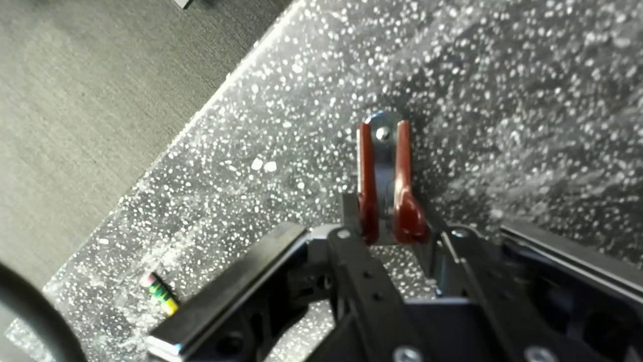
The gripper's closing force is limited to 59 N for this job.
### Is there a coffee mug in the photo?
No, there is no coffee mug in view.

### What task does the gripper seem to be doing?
It seems to be picking up or putting down a red staple remover.

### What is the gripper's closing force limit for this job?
The closing force limit is 59 N.

### does the spot at pixel (103, 79) exceed 2.6 m in distance from the camera
Reply YES or NO.
NO.

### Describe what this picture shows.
A black gripper is positioned around a dark red and silver staple remover on a dark, white-speckled surface, with a small yellow and green object with a pinkish end to the left and grey flooring beyond the edge.

